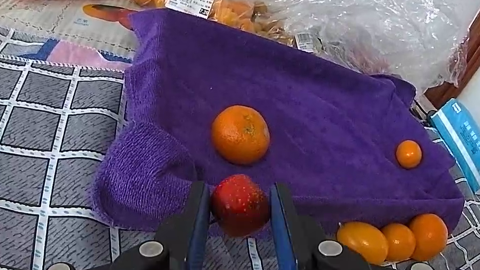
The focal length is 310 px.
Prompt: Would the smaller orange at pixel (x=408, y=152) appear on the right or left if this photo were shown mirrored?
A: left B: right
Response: A

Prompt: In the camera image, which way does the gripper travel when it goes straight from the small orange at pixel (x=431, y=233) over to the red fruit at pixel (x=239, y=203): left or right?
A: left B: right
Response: A

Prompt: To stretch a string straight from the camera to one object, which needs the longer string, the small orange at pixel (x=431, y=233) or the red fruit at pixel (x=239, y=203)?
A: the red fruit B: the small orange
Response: B

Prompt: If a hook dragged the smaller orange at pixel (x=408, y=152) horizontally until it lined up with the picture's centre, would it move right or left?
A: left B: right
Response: A

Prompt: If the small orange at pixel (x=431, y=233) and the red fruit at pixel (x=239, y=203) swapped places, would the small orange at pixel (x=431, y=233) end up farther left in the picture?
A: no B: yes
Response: B

